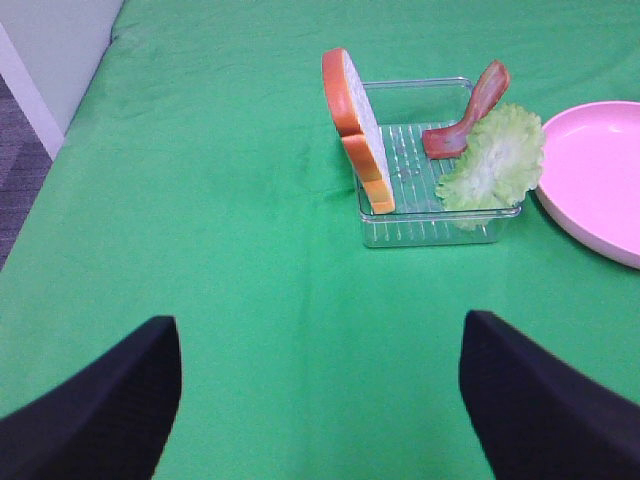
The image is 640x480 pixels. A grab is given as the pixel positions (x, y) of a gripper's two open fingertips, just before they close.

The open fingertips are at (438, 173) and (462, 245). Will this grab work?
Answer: Yes

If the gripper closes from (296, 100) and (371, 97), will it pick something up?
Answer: Yes

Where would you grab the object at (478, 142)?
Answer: [[434, 173], [443, 245]]

